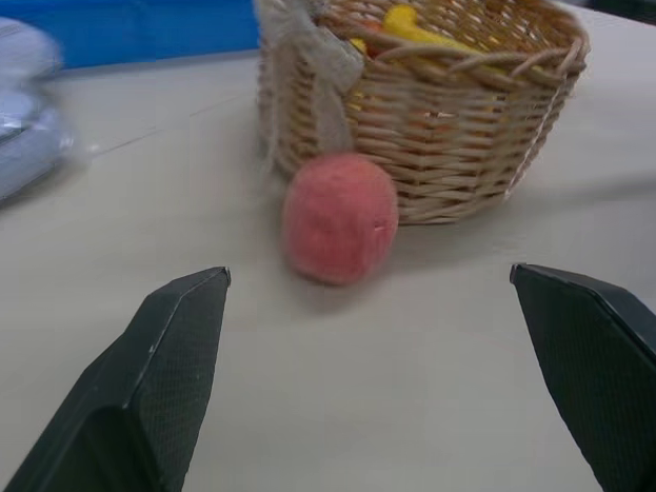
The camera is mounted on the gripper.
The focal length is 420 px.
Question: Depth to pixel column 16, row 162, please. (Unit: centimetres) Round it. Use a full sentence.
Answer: Pixel column 16, row 162 sits 23 cm from the camera.

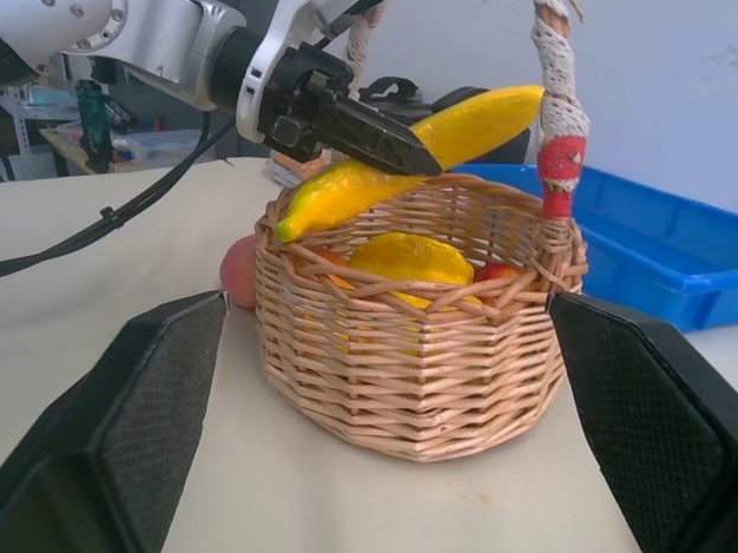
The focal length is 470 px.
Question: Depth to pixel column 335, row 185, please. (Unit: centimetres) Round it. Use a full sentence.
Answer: Pixel column 335, row 185 sits 25 cm from the camera.

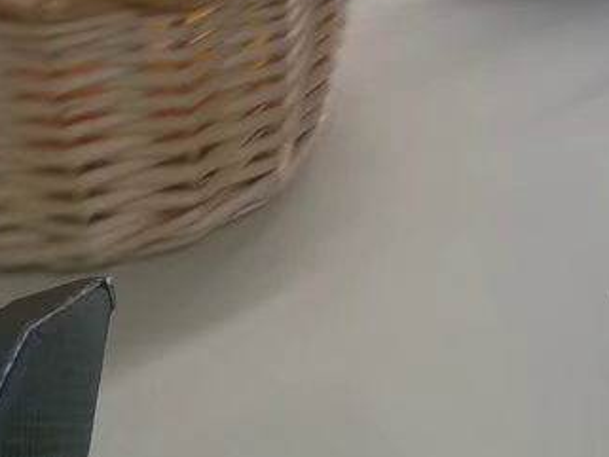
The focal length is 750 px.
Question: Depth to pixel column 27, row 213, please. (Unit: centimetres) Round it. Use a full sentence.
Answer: Pixel column 27, row 213 sits 21 cm from the camera.

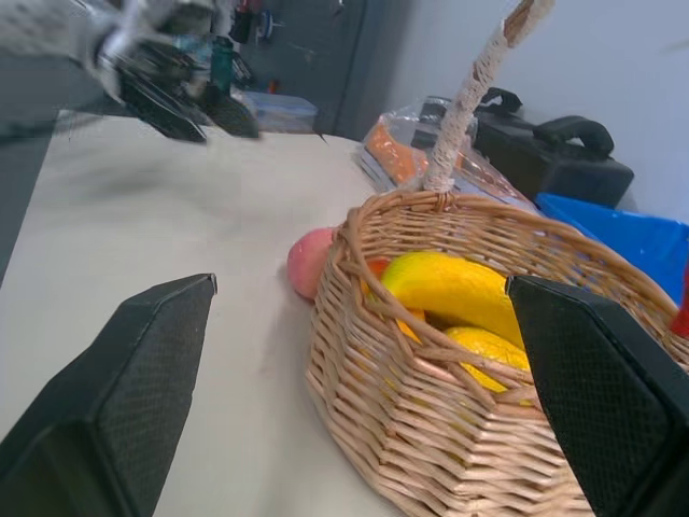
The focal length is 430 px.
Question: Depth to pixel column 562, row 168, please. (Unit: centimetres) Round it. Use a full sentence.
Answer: Pixel column 562, row 168 sits 59 cm from the camera.

